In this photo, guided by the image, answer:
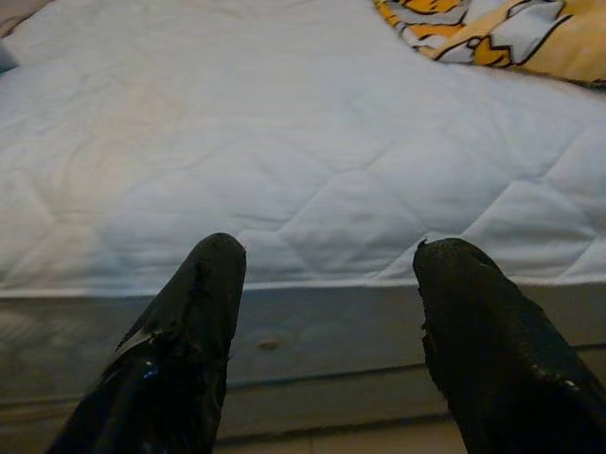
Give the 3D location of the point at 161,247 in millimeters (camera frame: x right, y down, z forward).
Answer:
(-150, 24, 403)

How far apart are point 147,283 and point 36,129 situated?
0.274 metres

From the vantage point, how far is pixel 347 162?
0.425 metres

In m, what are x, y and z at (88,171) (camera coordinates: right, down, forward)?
(-0.246, -0.061, 0.433)

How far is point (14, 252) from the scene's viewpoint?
400mm

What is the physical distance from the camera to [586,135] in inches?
16.76

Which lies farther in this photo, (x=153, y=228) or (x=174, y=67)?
(x=174, y=67)

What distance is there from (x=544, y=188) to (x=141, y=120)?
490 millimetres

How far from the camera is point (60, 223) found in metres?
0.404

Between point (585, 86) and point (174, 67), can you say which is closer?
point (585, 86)

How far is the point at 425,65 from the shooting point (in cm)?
54.6

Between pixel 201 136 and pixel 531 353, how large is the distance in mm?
455

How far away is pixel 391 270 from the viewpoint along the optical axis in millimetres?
418

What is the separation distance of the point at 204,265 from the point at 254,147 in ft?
1.245

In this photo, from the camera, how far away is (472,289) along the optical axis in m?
0.076

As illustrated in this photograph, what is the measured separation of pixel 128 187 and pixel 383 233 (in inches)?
11.16

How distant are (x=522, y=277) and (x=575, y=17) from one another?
342 millimetres

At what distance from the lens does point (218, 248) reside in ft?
0.307

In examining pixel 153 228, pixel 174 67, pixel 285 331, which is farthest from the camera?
pixel 174 67

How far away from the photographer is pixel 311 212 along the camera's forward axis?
15.92 inches

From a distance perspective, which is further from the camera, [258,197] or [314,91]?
[314,91]

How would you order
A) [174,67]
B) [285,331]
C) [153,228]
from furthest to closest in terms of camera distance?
1. [174,67]
2. [285,331]
3. [153,228]

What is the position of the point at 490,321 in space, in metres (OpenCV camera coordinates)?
(0.033, 0.017, 0.068)
